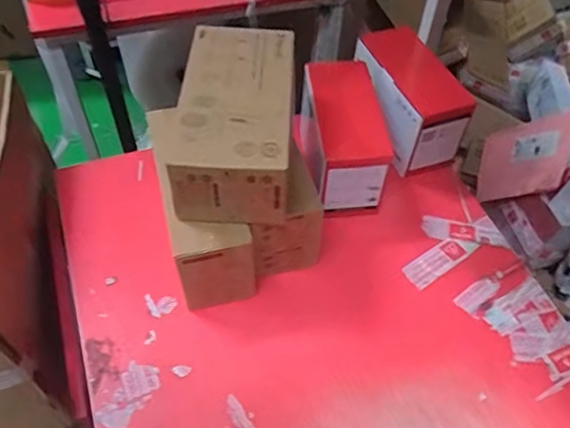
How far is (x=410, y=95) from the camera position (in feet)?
3.177

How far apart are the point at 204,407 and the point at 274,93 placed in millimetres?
438

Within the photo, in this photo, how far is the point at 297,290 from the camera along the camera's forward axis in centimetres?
85.6

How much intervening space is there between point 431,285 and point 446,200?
0.193m

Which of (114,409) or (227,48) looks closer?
(114,409)

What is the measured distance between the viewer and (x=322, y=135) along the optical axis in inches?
36.70

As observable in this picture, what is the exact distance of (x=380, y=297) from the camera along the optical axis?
2.792 feet

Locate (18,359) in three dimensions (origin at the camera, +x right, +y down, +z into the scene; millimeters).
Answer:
(-364, 199, 703)

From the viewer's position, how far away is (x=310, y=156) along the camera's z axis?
3.187ft

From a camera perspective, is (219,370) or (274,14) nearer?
(219,370)

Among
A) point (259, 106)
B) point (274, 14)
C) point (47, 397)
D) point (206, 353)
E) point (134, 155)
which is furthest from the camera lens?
point (274, 14)

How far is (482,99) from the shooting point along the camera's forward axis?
2.200 metres

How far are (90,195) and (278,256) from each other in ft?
1.226

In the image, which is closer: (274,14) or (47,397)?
(47,397)

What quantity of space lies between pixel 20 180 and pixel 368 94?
0.697 m

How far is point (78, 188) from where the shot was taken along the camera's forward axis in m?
0.933

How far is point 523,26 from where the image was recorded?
7.966 ft

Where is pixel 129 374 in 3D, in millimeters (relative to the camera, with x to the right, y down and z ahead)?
(-223, 230, 736)

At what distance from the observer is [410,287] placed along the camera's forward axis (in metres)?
0.858

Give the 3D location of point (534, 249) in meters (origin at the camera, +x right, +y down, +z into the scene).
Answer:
(0.896, 0.128, 1.872)

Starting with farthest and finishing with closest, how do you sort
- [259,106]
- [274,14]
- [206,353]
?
[274,14] > [206,353] > [259,106]

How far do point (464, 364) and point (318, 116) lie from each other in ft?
1.605

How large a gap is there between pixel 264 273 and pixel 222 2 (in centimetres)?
76.8
